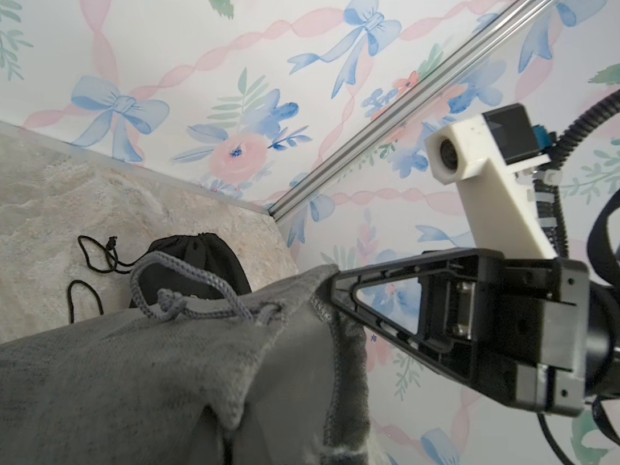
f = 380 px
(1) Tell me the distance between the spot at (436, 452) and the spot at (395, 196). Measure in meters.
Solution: ~0.441 meters.
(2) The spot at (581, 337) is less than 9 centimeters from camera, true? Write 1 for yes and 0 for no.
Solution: 0
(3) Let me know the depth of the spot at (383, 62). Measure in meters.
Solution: ~0.716 meters.
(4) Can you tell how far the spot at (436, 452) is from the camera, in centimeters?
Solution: ~76.2 centimeters.
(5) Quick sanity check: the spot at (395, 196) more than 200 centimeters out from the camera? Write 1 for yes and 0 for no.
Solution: 0
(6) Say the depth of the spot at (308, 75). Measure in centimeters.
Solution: ~64.3 centimeters.
